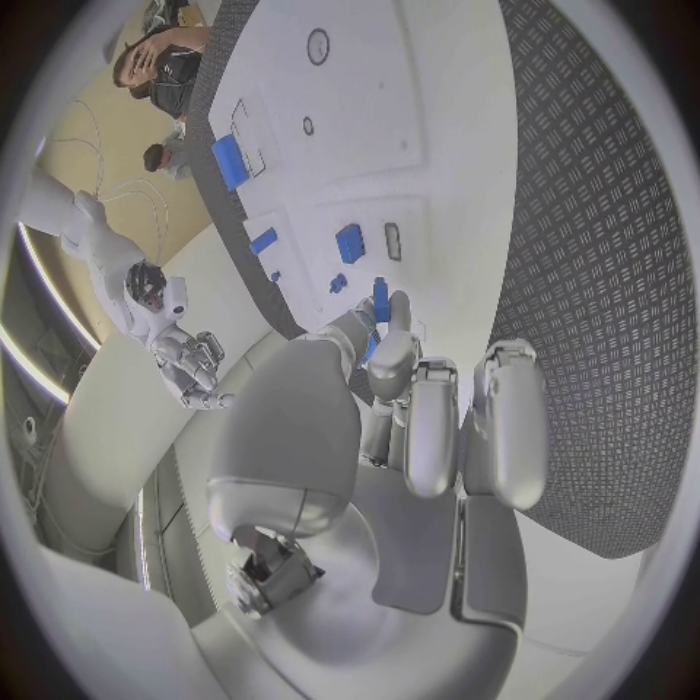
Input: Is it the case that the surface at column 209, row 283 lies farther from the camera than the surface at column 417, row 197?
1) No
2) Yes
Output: 2) Yes
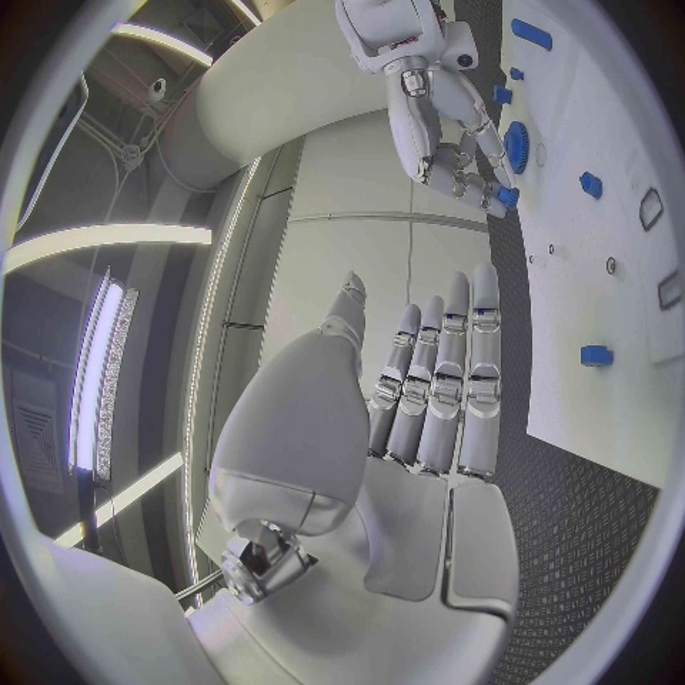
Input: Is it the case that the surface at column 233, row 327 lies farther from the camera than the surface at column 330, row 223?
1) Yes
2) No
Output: 1) Yes
